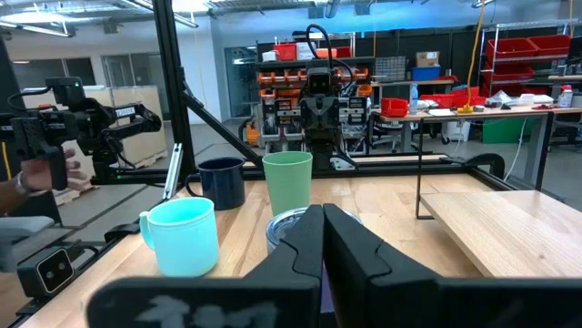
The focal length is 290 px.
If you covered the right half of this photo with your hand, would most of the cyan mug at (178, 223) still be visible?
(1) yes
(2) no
(1) yes
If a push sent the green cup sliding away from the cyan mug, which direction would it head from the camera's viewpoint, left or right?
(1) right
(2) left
(1) right
